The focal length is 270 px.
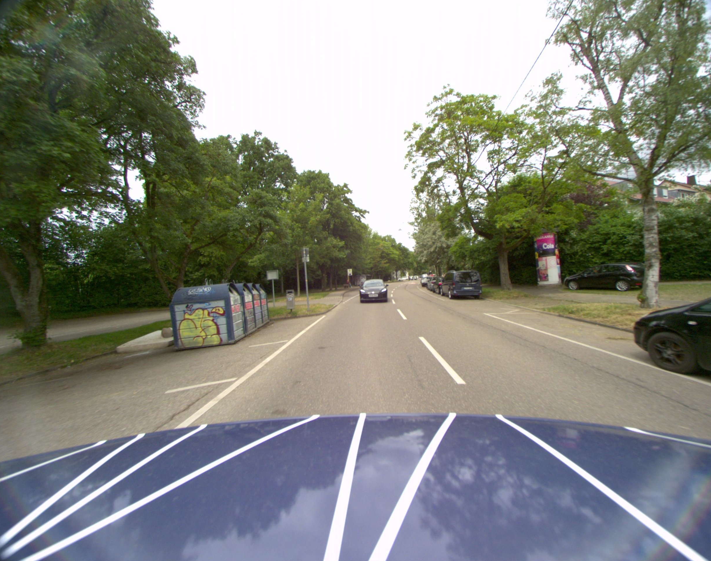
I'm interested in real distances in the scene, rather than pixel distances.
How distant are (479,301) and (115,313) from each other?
88.0 ft

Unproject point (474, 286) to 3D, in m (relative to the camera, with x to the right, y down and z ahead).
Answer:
(7.49, 0.34, 16.32)

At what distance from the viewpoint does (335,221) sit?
3695 centimetres

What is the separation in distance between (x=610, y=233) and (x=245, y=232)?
22325 mm

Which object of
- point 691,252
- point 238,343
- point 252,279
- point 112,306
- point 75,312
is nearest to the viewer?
point 238,343

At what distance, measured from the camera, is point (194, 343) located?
7.03 meters

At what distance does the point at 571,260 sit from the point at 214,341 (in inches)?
924

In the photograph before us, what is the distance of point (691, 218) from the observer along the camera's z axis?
1396 centimetres

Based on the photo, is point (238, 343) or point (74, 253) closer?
point (238, 343)

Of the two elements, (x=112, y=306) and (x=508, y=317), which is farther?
(x=112, y=306)

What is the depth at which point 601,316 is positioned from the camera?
8.36 meters

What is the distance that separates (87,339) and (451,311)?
15168 mm

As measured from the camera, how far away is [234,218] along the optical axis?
1254cm

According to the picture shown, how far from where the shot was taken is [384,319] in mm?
11346

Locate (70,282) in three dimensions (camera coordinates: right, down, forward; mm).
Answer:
(-19535, 135, 18961)

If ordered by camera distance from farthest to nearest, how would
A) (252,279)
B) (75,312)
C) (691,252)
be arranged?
(252,279), (75,312), (691,252)

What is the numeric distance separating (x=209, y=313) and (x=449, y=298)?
14.6 m

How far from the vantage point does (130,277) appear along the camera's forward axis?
23.0m

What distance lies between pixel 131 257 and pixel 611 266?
34.2 m

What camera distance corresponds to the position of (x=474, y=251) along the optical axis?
24274mm

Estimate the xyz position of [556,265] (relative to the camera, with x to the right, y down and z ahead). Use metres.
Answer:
(13.89, -1.02, 17.80)

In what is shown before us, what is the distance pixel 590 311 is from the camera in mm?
9252
